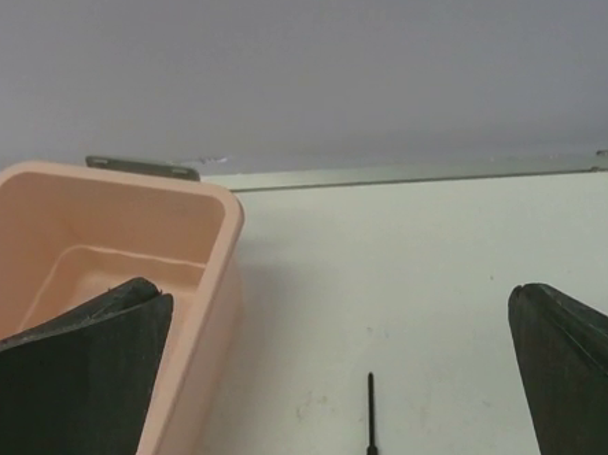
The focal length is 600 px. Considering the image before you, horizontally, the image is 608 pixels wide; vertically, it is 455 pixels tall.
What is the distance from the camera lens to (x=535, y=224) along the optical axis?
58.5 cm

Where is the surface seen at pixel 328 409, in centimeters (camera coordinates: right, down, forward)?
(2.2, 15.3, 50.6)

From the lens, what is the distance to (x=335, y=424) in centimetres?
49.7

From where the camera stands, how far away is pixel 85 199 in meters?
0.510

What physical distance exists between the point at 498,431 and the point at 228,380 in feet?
0.765

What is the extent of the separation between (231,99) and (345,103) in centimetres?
11.1

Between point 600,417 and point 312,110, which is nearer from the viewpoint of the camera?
point 600,417

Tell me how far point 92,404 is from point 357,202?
20.77 inches

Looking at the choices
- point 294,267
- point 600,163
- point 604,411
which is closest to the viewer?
point 604,411

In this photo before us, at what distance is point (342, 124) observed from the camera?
2.012 ft

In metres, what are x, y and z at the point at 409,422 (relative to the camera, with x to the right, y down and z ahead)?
(0.088, 0.162, 0.490)

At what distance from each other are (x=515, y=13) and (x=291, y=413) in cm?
39.0

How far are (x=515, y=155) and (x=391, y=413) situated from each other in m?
0.320

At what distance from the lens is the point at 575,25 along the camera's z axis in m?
0.499

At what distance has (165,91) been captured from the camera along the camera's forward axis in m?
0.577

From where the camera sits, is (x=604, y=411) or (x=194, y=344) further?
(x=194, y=344)

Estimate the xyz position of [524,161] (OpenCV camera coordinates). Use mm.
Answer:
(244, -73, 638)

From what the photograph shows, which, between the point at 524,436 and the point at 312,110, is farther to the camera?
the point at 312,110

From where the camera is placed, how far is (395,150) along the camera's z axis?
0.645 m

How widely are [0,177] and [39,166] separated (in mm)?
30

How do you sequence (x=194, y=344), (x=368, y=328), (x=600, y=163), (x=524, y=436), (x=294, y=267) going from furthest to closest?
(x=600, y=163) → (x=294, y=267) → (x=368, y=328) → (x=524, y=436) → (x=194, y=344)

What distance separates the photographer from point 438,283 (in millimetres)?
560

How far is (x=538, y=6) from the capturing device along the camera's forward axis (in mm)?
484
